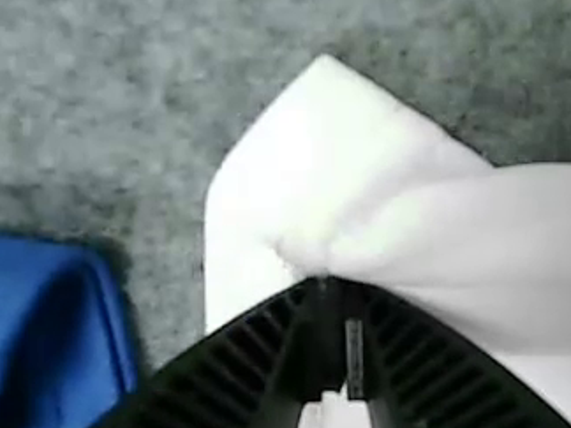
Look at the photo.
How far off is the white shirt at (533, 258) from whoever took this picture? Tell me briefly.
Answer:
Somewhere near 11.1 centimetres.
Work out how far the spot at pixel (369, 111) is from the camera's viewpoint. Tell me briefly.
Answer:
10.5 centimetres from the camera.
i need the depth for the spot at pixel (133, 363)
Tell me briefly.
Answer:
Looks like 12.4 centimetres.
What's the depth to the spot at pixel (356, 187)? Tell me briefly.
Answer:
10.9 centimetres, roughly.
